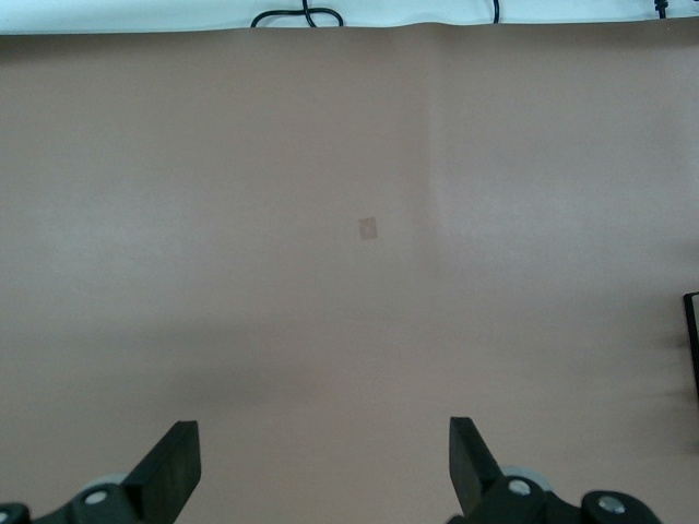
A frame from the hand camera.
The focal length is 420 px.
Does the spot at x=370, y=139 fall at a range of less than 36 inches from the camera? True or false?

True.

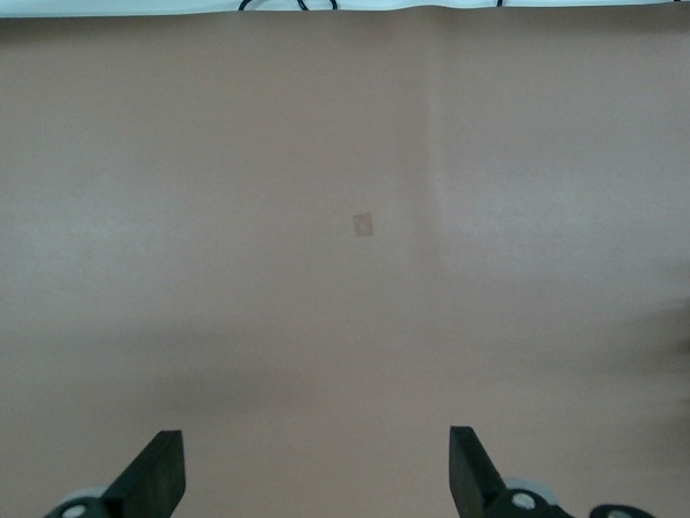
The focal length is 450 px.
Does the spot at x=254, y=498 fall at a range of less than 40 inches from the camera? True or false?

True.

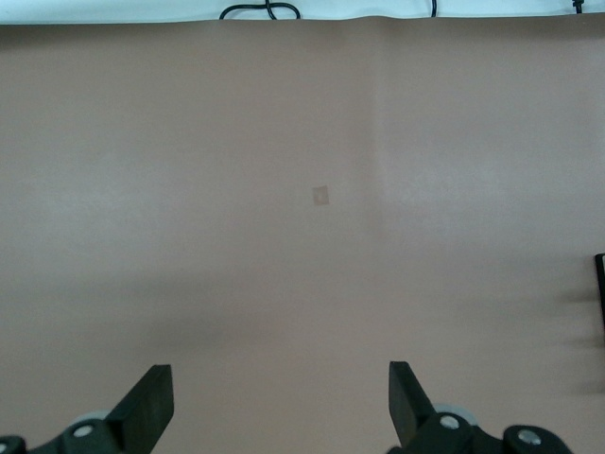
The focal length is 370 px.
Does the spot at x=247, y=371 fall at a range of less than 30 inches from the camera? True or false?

True.

